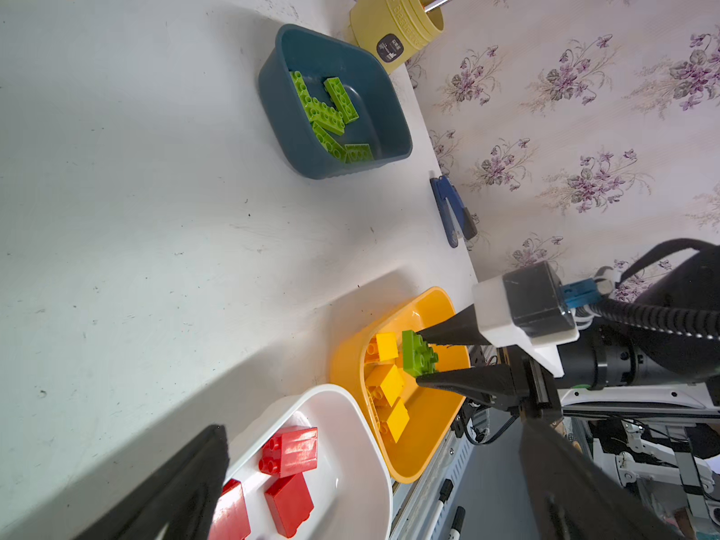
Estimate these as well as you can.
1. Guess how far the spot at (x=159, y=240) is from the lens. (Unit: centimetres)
That's 26.4 centimetres.
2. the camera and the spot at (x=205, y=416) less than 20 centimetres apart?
no
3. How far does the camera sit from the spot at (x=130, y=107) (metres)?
Maybe 0.270 metres.
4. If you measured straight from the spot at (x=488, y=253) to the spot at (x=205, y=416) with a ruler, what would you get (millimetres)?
roughly 750 millimetres
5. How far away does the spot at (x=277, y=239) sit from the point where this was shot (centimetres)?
It's 34.8 centimetres away.
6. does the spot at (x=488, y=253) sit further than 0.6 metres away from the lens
yes
